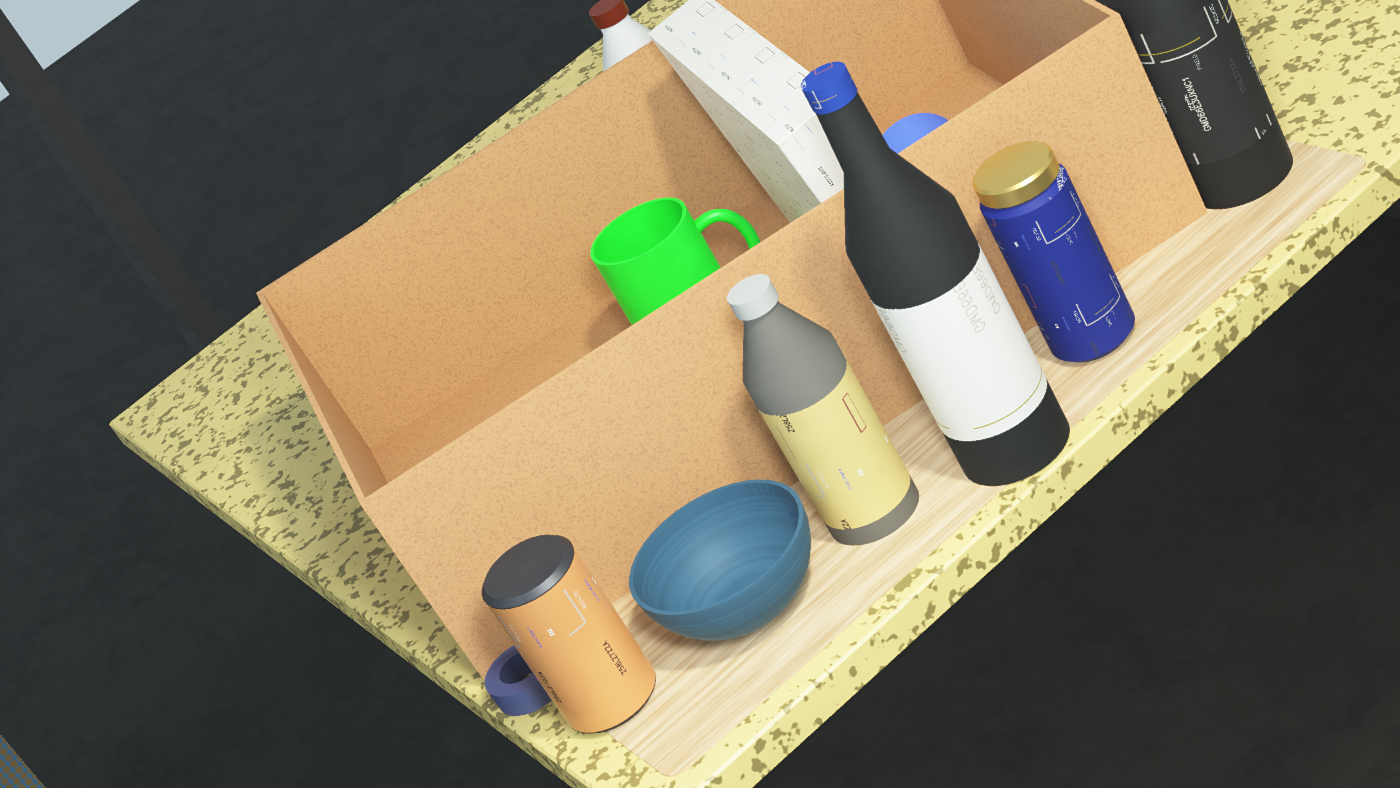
**Question:** I want to know how far the point at <468, 405> is from the camera. Use feet. Round it.
**Answer:** It's roughly 7 feet from the lens.

**Question:** please estimate depth for the bowl at <724, 561>
Use feet. Round it.
**Answer:** About 6 feet.

**Question:** Estimate how far the point at <562, 266> lies from the jar at <1053, 252> in the physical scene. Use feet. Round it.
**Answer:** My estimate is 2 feet.

**Question:** how far away is the bottle at <938, 298> from the camera in this shot
Use feet. Round it.
**Answer:** It's about 5 feet away.

**Question:** Is the point at <479, 140> at a shallower depth than the jar at <1053, 252>?
**Answer:** No.

**Question:** The can at <569, 633> — depth (feet)? Round it.
**Answer:** I'd say 5 feet.

**Question:** Estimate the distance from the camera to the point at <1315, 137>. Use feet. Round it.
**Answer:** 6 feet or so.

**Question:** Which one is closer up, the point at <290, 396> or the point at <830, 459>?
**Answer:** The point at <830, 459> is closer.

